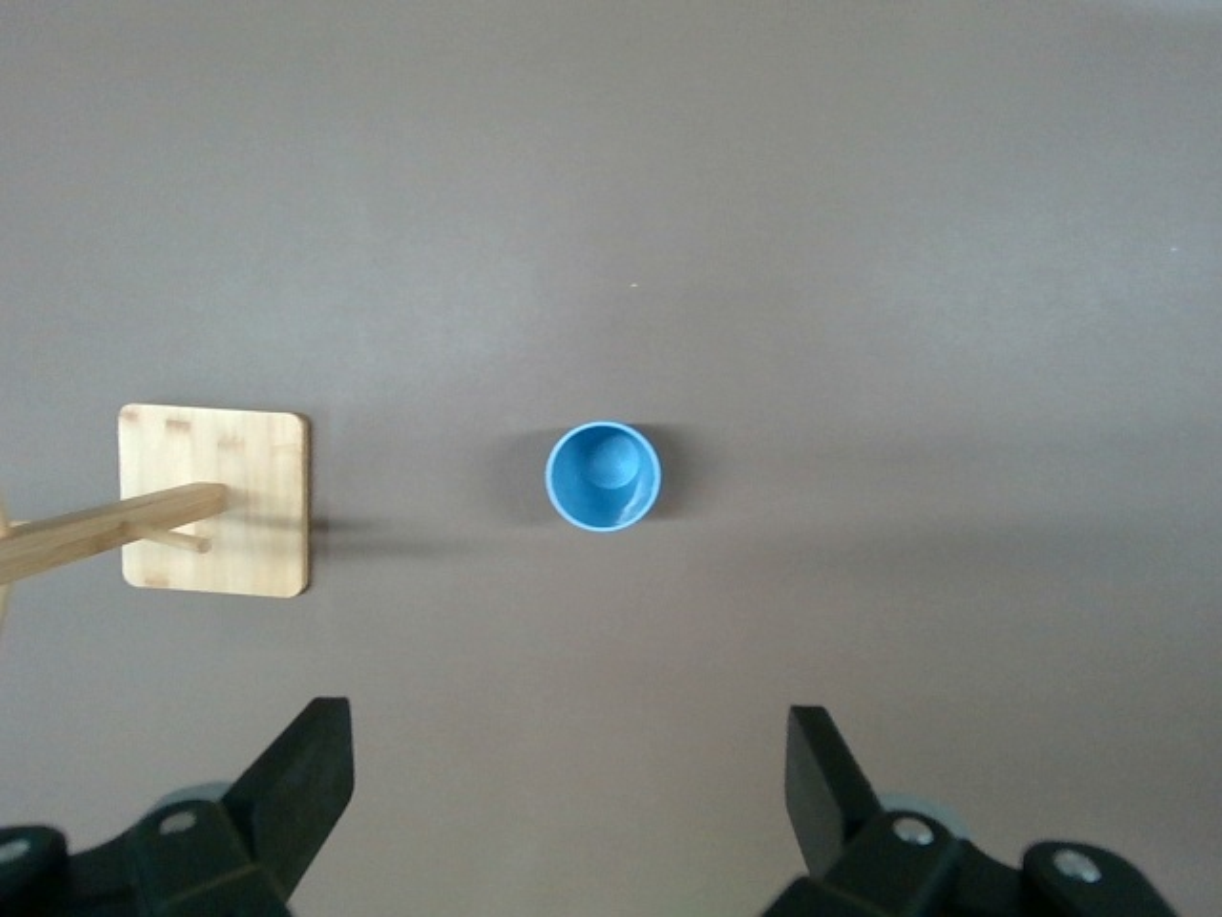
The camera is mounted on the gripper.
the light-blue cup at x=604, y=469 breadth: 3 inches
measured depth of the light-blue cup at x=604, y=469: 24 inches
